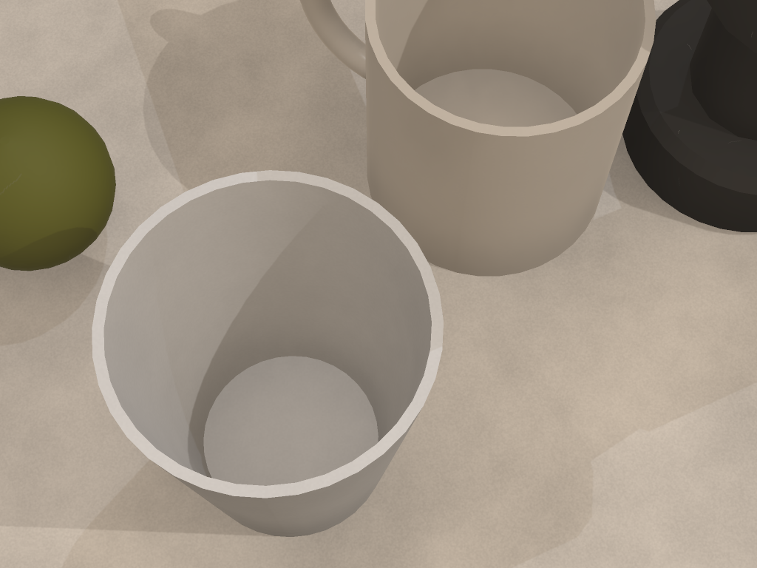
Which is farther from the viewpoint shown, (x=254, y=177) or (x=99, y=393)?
(x=99, y=393)

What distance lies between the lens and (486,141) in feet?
1.19

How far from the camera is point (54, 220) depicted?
408 mm

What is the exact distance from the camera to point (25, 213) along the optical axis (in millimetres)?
403

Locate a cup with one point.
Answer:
(270, 345)

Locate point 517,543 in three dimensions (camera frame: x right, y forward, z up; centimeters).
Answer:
(4.3, 41.1, -8.1)

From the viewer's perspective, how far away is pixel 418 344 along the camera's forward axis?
1.143 feet

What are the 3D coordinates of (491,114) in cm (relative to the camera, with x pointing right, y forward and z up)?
(4.0, 46.8, 6.0)

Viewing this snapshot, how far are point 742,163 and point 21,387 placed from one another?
24.6 cm

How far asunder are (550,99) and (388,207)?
0.255 ft

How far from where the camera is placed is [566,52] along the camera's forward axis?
1.465 ft

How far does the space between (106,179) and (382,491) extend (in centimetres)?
13.3

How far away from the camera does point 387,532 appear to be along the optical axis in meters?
0.41

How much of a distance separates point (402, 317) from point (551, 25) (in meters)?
0.13

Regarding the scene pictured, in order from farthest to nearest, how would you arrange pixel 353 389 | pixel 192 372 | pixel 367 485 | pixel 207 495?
pixel 353 389 → pixel 192 372 → pixel 367 485 → pixel 207 495

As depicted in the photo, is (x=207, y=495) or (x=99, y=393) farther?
(x=99, y=393)

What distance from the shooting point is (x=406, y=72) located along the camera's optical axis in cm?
45.6

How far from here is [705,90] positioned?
1.398ft
